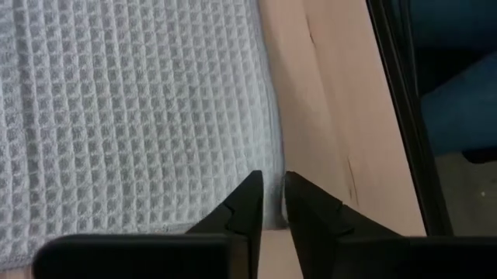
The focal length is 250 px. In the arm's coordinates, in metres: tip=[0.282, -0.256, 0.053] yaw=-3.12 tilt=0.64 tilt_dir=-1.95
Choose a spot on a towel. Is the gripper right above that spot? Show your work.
Towel: pixel (140, 108)
Spot straight below the gripper: (253, 189)
Gap right in the picture ≈ -0.062 m
Gap up in the picture ≈ 0.040 m
Picture right, in the arm's axes = (cos(yaw), sin(yaw)) = (cos(-3.12), sin(-3.12)) = (-1.000, -0.022)
Picture up, in the arm's axes = (-sin(yaw), cos(yaw)) = (0.022, -1.000)
Move = gap right × picture right + gap up × picture up = -0.062 × (-1.000, -0.022) + 0.040 × (0.022, -1.000) = (0.063, -0.039) m
New position = tip + move = (0.282, -0.256) + (0.063, -0.039) = (0.345, -0.295) m
Length of the move = √(0.063² + (-0.039)²) = 0.074 m
Lined up (within 0.02 m)? 0.074 ≥ 0.02, so no
